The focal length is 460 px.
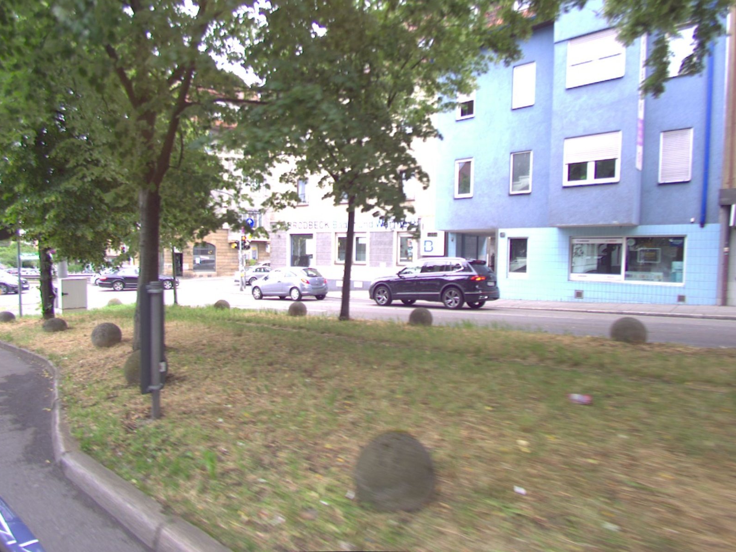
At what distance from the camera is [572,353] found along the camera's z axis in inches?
229

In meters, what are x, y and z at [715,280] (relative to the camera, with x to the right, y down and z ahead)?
(10.60, 0.14, 14.34)

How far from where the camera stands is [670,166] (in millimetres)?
15035

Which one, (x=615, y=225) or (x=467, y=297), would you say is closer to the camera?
(x=467, y=297)

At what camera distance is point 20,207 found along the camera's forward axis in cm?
1172

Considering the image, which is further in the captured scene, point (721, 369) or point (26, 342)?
point (26, 342)

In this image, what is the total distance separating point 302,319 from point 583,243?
11242 millimetres

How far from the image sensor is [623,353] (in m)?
5.78

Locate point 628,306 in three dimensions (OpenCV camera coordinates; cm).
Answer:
(830, 95, 1491)

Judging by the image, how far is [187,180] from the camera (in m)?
7.08

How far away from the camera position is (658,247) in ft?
50.8

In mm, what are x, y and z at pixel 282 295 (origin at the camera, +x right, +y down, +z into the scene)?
(-3691, 804, 19747)

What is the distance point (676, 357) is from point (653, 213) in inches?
466

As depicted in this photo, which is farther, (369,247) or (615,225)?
(369,247)

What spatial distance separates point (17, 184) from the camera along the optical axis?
38.3ft

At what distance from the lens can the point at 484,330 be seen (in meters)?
8.16

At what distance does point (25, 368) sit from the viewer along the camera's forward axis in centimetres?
744

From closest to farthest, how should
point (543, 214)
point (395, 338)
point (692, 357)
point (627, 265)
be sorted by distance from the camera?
1. point (692, 357)
2. point (395, 338)
3. point (627, 265)
4. point (543, 214)

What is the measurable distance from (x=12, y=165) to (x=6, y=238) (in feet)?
15.9

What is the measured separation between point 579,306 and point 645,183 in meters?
4.51

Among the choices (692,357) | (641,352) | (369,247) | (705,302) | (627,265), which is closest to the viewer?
(692,357)

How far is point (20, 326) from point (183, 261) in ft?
101

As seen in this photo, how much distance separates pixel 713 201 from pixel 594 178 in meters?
3.38
